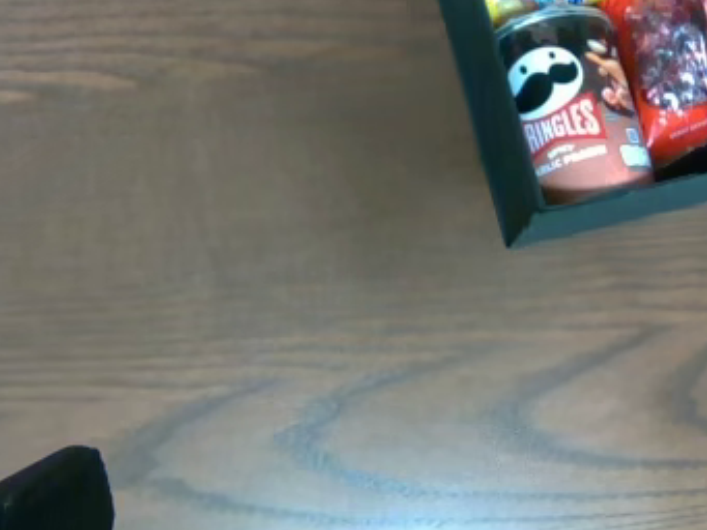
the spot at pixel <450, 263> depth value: 37.8 cm.
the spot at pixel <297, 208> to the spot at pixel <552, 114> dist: 15.1 cm.
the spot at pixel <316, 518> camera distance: 36.0 cm.
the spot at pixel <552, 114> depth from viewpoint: 31.9 cm.
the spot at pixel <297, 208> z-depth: 38.9 cm.
